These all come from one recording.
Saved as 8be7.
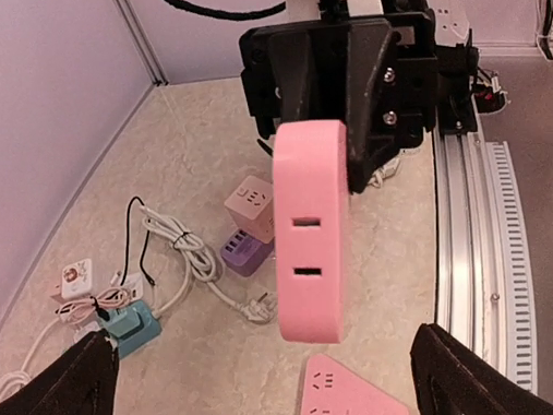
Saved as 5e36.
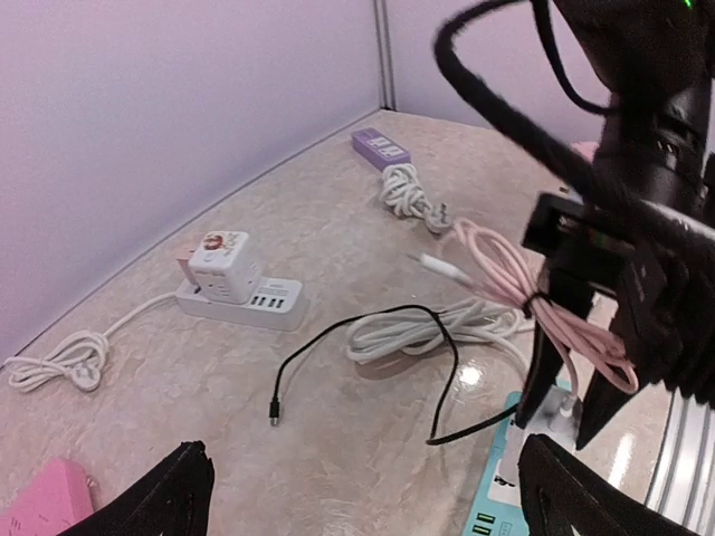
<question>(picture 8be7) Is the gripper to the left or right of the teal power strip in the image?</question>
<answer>right</answer>
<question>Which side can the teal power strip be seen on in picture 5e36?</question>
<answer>right</answer>
